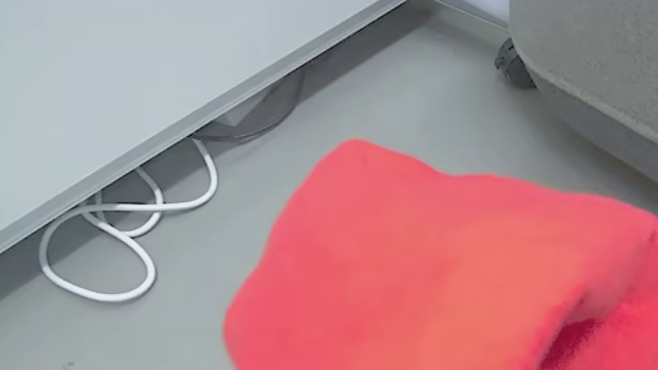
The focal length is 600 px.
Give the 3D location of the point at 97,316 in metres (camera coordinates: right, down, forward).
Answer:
(-0.213, 0.125, 0.607)

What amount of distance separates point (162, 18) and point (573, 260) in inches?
21.97

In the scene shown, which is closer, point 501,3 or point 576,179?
point 576,179

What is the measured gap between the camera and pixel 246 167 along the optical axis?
0.696m

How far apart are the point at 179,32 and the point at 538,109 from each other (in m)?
0.369

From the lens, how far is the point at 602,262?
8.2cm

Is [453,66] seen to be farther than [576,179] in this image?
Yes

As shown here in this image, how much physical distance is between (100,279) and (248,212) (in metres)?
0.155

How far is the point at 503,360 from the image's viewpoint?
0.069 m

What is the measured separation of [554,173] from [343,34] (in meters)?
0.291

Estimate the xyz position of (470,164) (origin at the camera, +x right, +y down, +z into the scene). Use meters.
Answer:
(0.147, -0.022, 0.614)

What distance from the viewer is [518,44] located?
1.709 feet

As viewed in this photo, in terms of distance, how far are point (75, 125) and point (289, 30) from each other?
0.226 metres

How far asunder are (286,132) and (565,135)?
0.314 metres

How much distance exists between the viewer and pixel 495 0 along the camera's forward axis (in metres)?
0.695

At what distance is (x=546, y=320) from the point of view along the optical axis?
0.075 metres

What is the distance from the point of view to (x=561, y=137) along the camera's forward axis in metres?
0.607

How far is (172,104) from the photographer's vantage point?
634 millimetres

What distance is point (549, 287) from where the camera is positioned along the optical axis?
0.253 feet

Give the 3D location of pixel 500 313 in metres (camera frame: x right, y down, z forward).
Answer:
(0.022, 0.017, 0.075)
